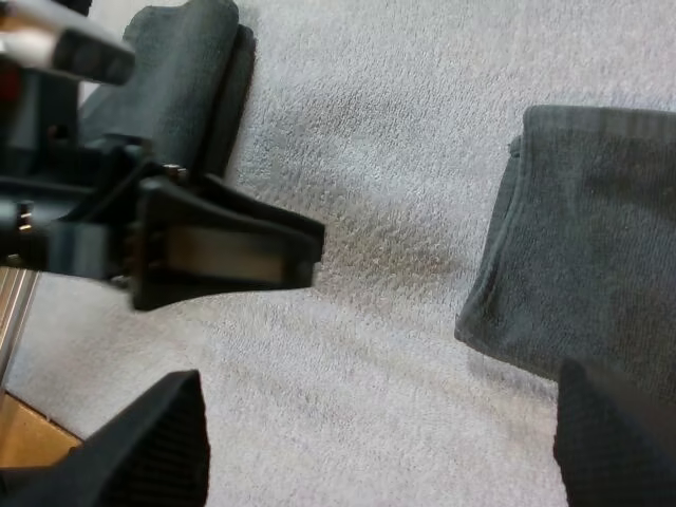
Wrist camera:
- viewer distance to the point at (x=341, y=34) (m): 0.497
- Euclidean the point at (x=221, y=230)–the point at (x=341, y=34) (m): 0.286
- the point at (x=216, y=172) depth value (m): 0.525
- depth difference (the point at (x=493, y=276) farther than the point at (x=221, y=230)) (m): 0.096
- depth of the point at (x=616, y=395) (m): 0.095
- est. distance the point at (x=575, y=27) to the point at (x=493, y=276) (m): 0.163
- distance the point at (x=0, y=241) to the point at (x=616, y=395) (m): 0.252
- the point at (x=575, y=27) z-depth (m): 0.393
